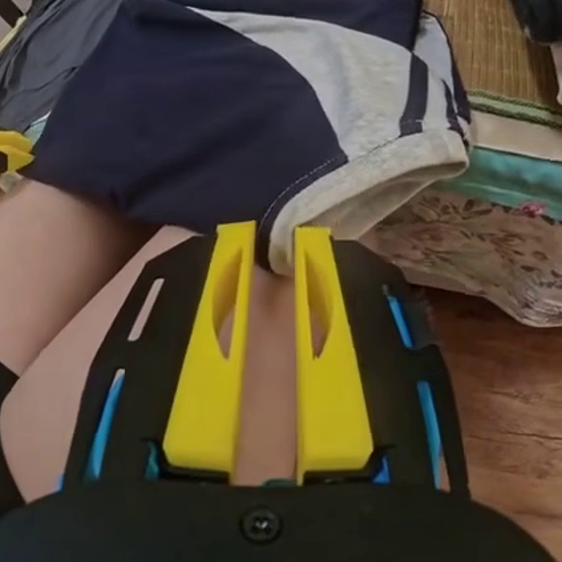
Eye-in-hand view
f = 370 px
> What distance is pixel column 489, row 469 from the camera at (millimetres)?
592 millimetres
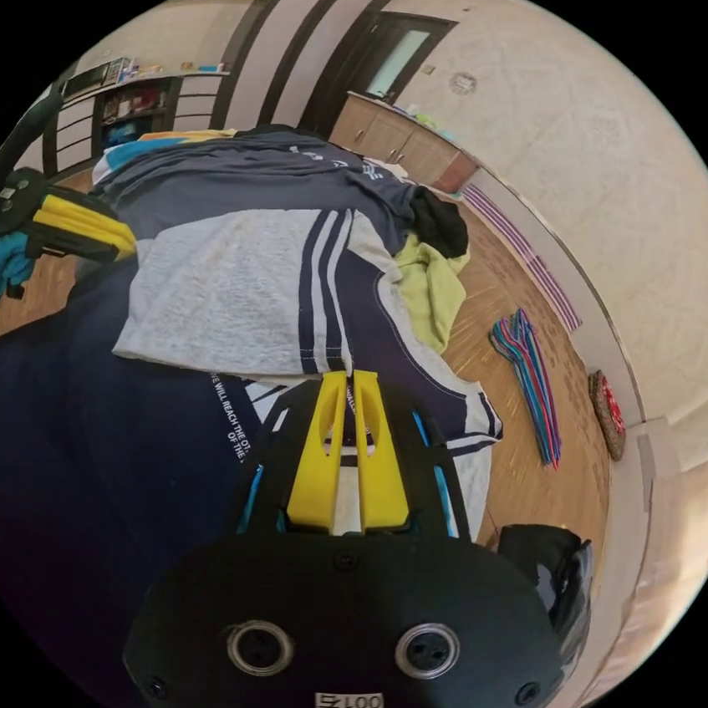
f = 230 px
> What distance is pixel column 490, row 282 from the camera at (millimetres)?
734 millimetres
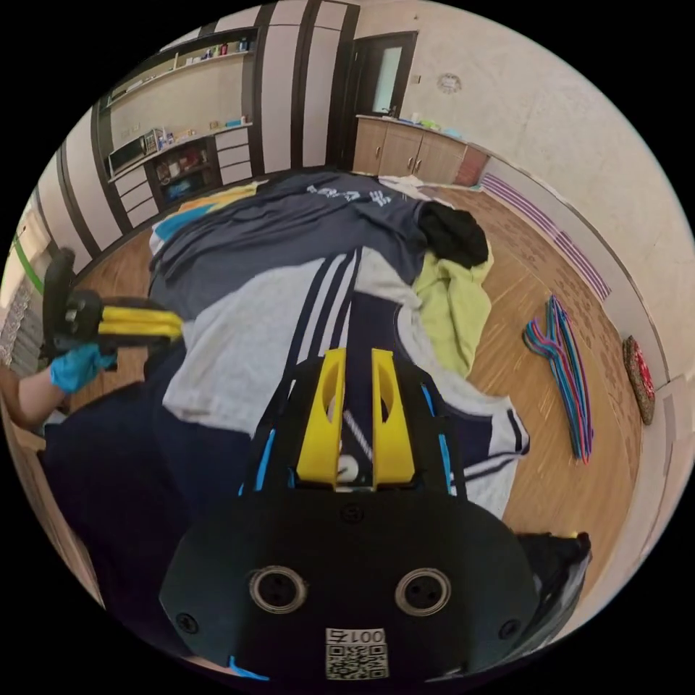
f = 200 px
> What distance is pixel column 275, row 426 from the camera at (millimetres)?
73 millimetres
